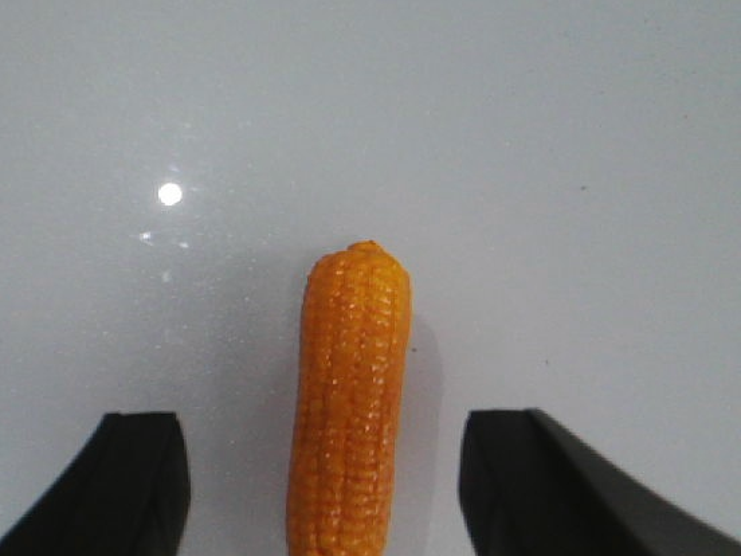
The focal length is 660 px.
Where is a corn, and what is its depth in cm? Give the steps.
Location: (357, 292)
Endpoints: (294, 425), (396, 433)
Size in pixels = sqrt((396 - 294)^2 + (433 - 425)^2) = 102 px
Physical size ≈ 3.8 cm
Depth = focal length * physical size / size in pixels = 660 * 3.8 / 102 = 24.6 cm
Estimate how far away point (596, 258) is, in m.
0.30
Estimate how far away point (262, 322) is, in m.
0.30
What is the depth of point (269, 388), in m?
0.29
